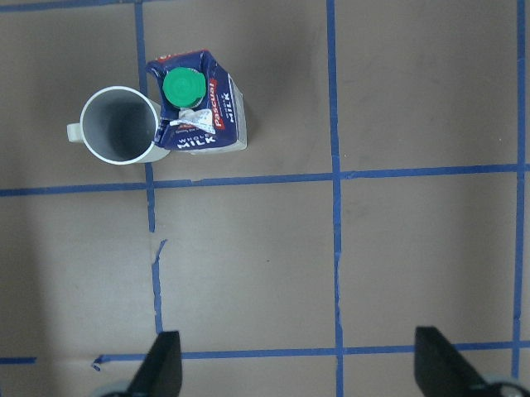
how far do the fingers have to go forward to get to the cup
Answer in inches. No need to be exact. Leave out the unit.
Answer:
13
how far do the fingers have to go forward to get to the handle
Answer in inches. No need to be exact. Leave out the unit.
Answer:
10
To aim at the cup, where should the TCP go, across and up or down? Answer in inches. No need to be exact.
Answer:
left: 8 and up: 4
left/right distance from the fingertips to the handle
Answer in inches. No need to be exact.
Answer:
left: 9
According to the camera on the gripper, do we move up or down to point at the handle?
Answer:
up
